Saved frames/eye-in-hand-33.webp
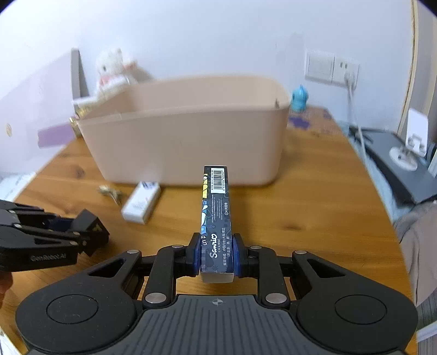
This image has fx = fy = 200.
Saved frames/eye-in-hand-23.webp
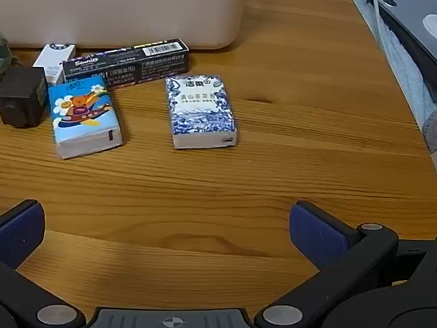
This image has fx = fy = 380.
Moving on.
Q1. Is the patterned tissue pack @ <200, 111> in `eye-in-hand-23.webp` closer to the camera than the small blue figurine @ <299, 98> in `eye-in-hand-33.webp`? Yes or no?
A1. Yes

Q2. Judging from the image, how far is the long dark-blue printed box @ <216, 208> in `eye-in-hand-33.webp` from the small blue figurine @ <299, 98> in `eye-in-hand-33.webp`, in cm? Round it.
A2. Around 48 centimeters

